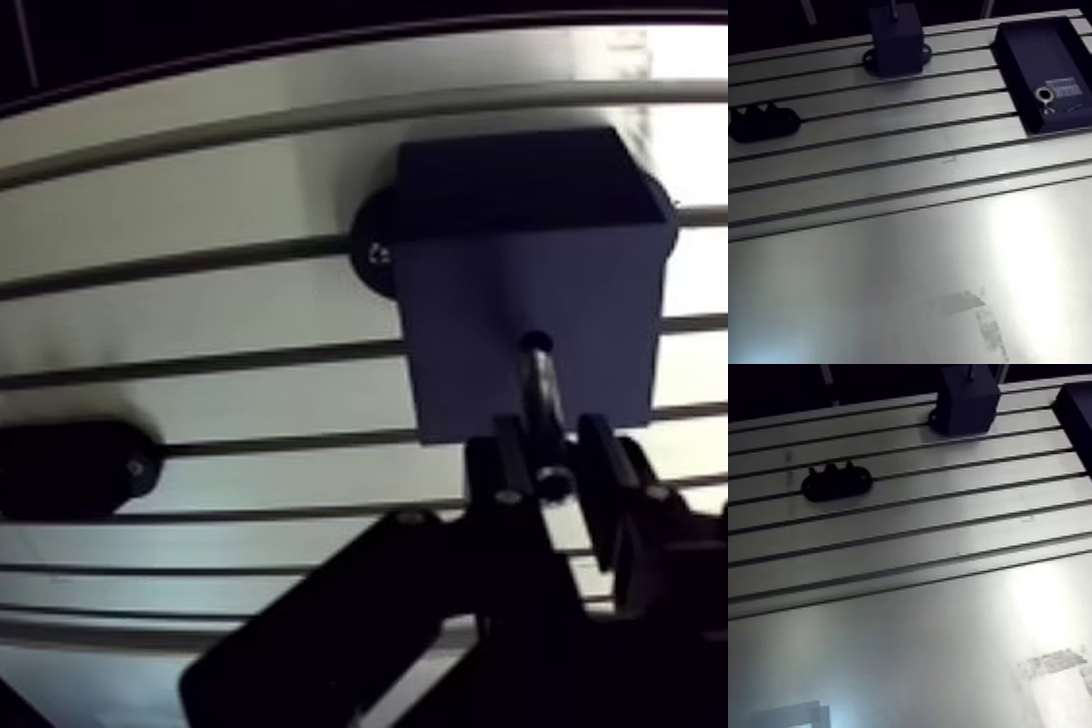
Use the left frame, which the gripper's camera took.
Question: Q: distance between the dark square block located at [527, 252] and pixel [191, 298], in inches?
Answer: Just about 6.0 inches.

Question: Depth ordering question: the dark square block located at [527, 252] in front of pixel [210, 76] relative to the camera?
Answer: Yes

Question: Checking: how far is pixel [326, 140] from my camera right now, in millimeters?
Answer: 247 millimeters.

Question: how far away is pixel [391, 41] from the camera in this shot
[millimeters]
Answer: The camera is 222 millimeters from pixel [391, 41].

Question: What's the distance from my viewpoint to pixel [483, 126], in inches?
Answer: It's about 9.4 inches away.

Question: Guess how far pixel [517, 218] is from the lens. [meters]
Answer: Somewhere near 0.192 meters.

